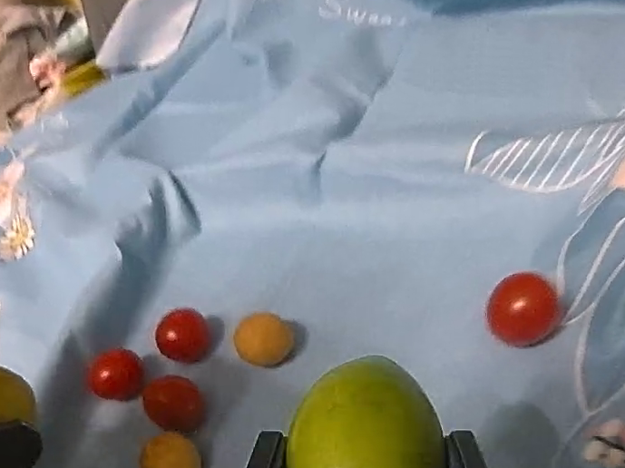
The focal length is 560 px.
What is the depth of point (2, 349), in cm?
31.4
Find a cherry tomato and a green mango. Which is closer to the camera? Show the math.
Cherry tomato: at (522, 314), depth ≈ 21.8 cm
Green mango: at (366, 441), depth ≈ 10.0 cm
Compare the depths: 10.0 < 21.8
Closer to the camera: green mango
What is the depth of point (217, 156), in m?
0.35
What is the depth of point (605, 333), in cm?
21.3
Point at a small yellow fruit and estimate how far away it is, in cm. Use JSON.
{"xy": [170, 461], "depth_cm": 21.6}
